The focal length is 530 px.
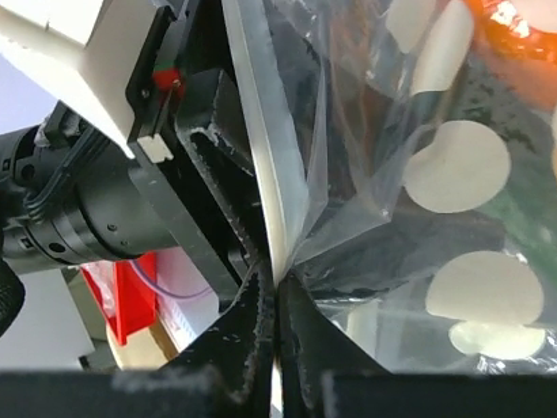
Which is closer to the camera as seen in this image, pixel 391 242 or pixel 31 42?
pixel 31 42

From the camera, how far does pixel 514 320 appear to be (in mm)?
158

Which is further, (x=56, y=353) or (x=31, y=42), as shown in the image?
(x=56, y=353)

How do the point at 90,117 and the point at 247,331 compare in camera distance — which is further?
the point at 90,117

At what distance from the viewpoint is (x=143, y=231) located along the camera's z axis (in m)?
0.182

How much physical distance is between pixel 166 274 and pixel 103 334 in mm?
1754

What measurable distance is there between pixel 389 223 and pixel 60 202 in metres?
0.111

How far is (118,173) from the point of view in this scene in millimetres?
175

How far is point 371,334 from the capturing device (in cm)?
15.8

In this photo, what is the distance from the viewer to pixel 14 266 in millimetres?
205

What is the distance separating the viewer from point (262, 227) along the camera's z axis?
0.164 metres

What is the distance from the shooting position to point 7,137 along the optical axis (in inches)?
7.84

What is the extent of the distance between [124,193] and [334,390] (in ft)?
0.499

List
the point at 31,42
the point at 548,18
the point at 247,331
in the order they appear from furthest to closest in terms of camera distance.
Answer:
the point at 548,18 → the point at 31,42 → the point at 247,331

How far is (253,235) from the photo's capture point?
6.18 inches

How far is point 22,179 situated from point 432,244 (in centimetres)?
14.1

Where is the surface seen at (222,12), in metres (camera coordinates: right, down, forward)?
(-0.019, -0.066, 0.178)

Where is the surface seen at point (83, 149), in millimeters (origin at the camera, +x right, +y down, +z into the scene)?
(-65, -20, 177)

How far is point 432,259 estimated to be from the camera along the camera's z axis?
0.163 metres

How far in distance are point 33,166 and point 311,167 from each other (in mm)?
103

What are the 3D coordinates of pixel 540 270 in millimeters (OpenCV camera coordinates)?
(80, 19, 160)

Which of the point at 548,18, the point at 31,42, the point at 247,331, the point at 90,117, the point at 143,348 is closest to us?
the point at 247,331

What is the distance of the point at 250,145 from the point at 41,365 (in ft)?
7.908
